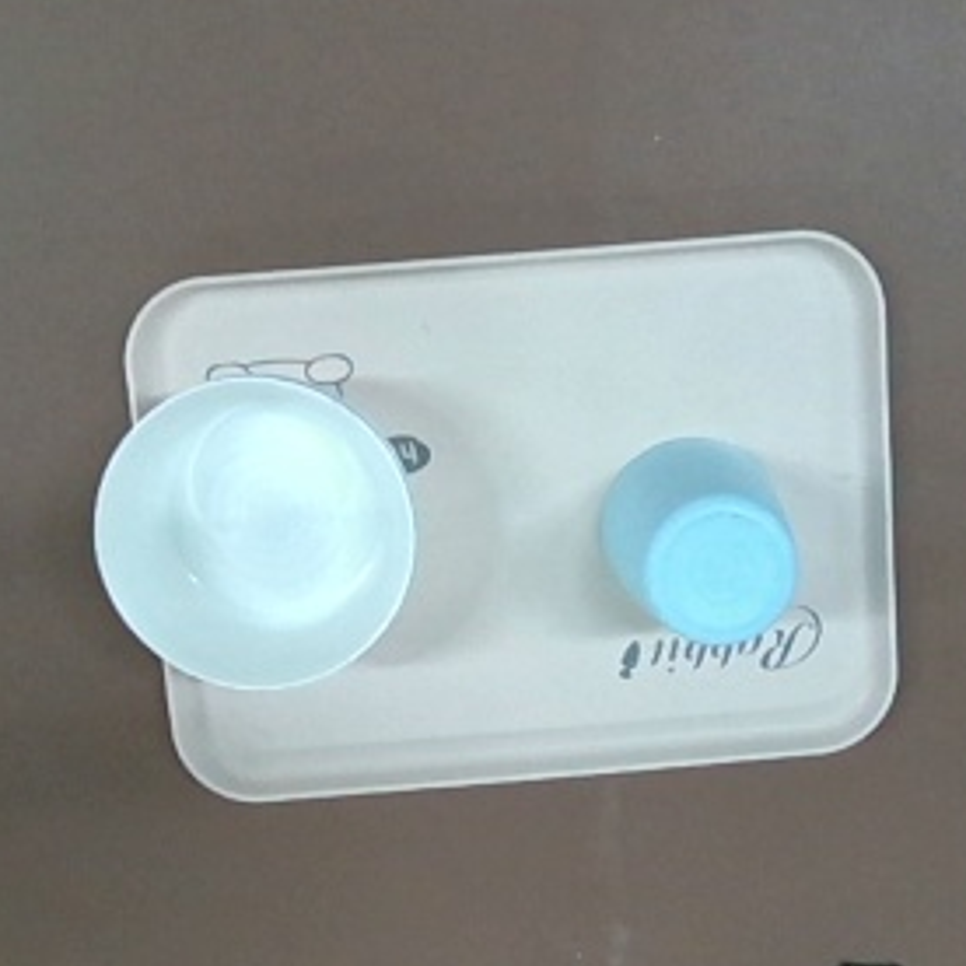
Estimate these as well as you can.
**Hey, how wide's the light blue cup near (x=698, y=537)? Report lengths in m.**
0.062m

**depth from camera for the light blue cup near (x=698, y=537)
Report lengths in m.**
0.475m

